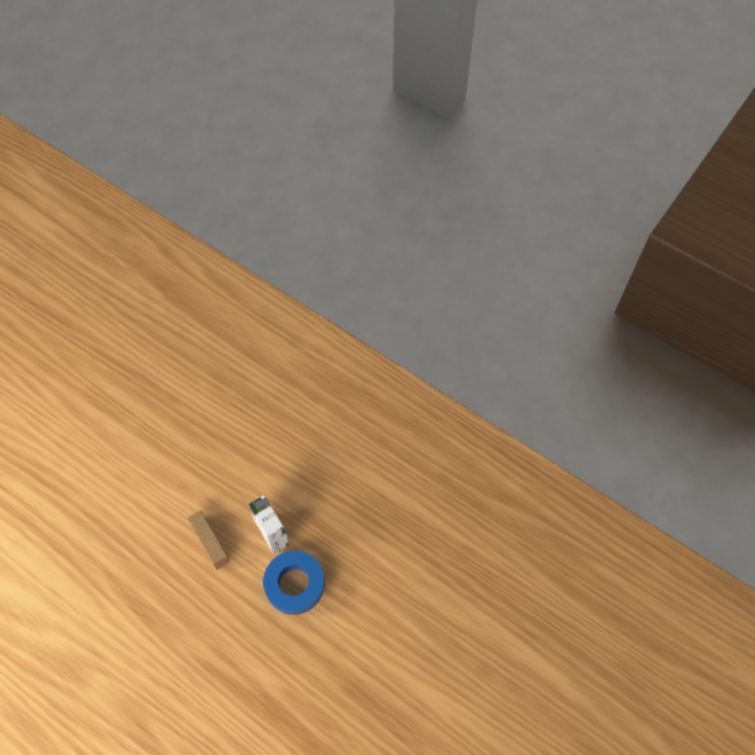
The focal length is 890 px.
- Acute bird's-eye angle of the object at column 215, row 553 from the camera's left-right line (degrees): 57°
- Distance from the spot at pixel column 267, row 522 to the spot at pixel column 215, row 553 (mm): 73 mm
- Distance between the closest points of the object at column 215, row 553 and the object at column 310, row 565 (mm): 42 mm
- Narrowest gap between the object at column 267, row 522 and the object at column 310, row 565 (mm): 9 mm
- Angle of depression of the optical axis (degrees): 63°
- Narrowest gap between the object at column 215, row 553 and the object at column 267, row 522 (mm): 42 mm
